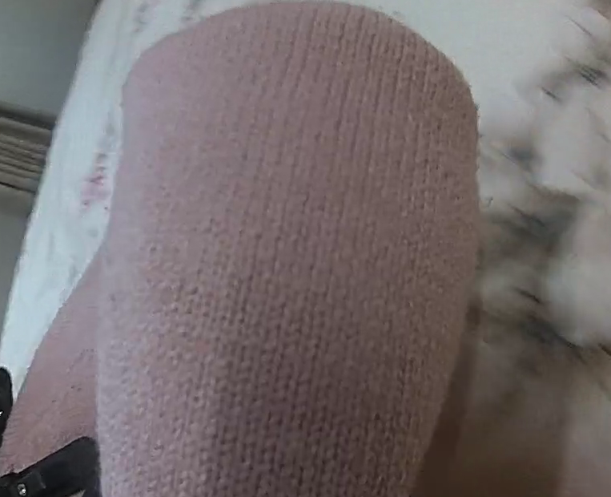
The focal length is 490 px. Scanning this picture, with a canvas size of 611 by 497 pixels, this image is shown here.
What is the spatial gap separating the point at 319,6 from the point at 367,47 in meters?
0.013

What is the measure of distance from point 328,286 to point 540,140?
0.520ft

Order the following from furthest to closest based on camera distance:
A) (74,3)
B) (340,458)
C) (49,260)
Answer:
(74,3) > (49,260) > (340,458)

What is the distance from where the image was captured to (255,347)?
0.257 ft

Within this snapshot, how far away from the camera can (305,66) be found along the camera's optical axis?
0.090 metres

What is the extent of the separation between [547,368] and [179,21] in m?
0.702

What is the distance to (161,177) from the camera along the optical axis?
0.301ft

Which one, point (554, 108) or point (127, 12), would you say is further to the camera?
point (127, 12)

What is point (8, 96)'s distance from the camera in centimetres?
138.8

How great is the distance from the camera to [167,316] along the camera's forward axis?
8.2cm

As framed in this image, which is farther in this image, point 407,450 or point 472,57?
point 472,57

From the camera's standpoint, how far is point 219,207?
0.085 m

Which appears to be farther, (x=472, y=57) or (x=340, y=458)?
(x=472, y=57)

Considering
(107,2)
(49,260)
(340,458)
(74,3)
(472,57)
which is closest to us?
(340,458)

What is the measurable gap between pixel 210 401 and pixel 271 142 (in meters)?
0.046

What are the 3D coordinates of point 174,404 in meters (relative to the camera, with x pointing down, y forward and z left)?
(0.026, 0.078, 0.022)

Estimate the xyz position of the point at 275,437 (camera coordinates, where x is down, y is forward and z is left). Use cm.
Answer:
(3.1, 7.5, 0.5)

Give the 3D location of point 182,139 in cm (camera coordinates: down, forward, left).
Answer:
(-2.2, 9.1, 2.3)

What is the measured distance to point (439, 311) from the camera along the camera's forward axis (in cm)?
9.1

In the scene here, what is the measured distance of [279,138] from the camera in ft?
0.284

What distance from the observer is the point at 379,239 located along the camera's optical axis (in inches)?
3.38

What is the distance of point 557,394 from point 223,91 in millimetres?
147
